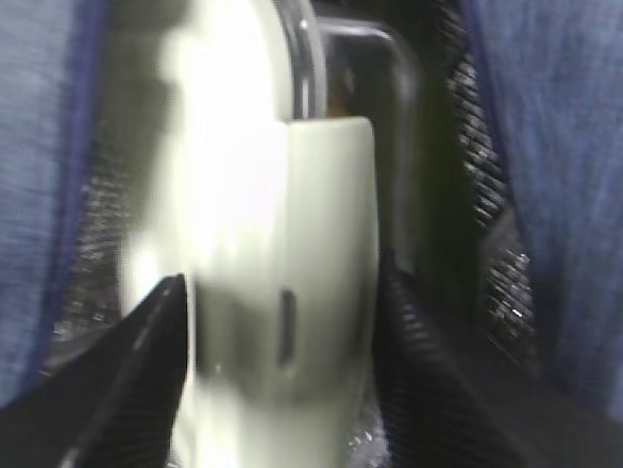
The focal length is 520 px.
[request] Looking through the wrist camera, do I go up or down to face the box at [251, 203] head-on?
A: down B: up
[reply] B: up
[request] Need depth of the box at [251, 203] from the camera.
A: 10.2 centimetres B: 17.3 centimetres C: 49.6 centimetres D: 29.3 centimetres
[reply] A: 10.2 centimetres
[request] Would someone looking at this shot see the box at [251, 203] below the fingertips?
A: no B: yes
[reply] A: no
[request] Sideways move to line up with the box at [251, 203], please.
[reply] Left by 0.6 centimetres.
